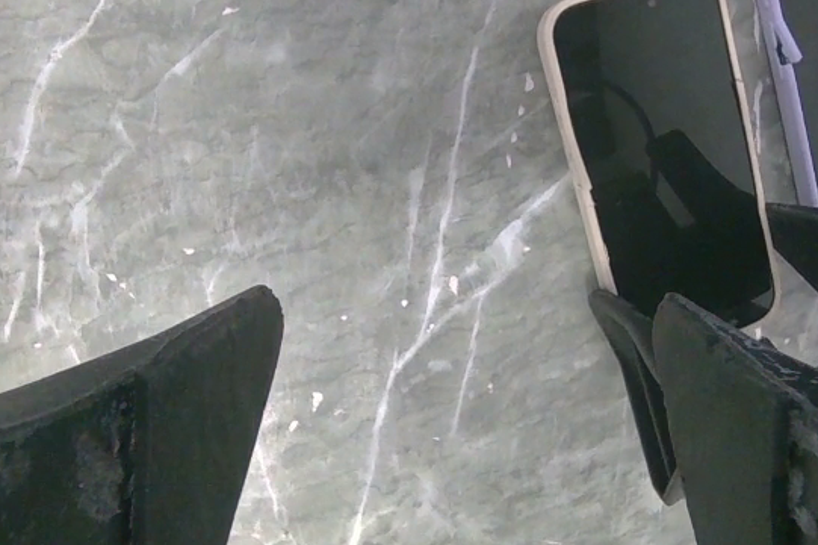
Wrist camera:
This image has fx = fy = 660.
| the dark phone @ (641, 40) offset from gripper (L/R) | right 0.062 metres |
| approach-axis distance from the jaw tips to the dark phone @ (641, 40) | 0.129 metres |
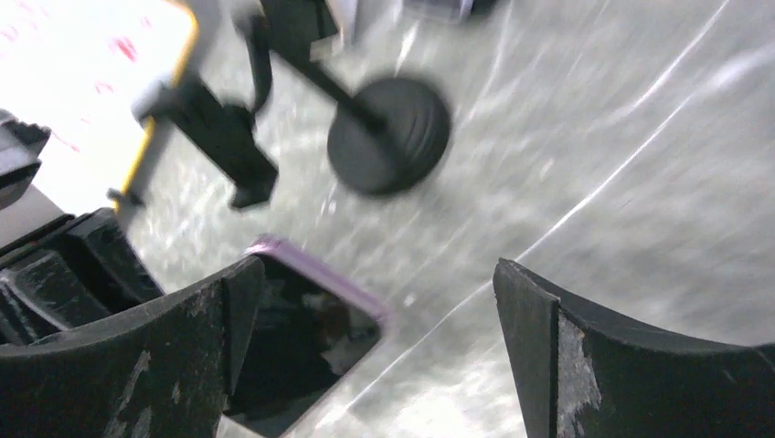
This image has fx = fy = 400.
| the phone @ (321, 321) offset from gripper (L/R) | left 0.025 metres |
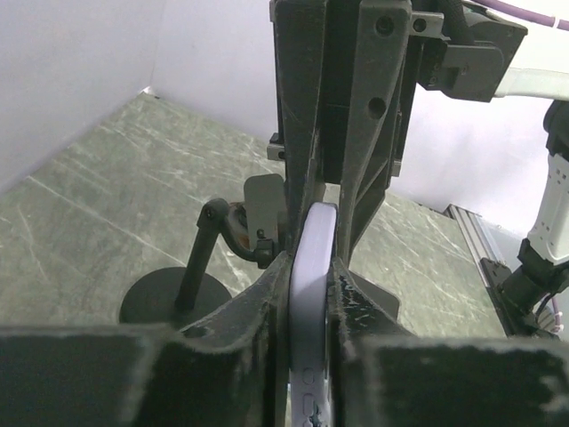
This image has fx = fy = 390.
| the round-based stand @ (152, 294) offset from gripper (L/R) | left 0.170 metres |
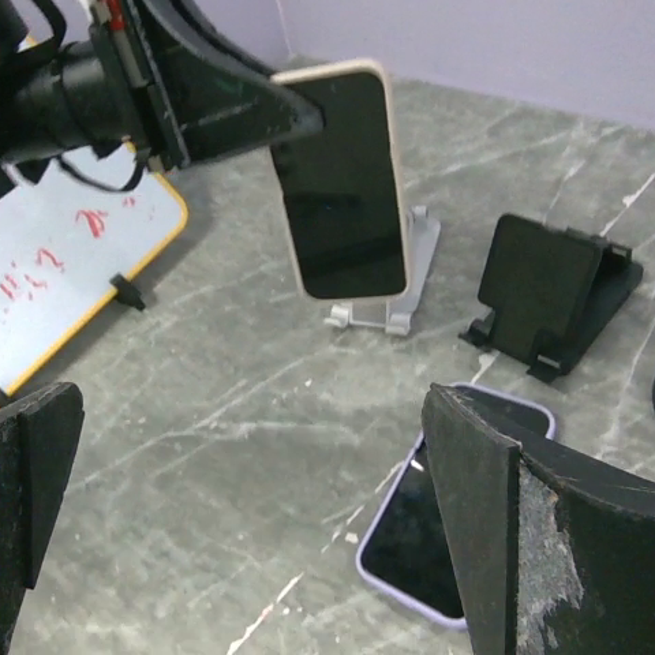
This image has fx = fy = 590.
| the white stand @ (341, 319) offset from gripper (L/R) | right 0.060 metres |
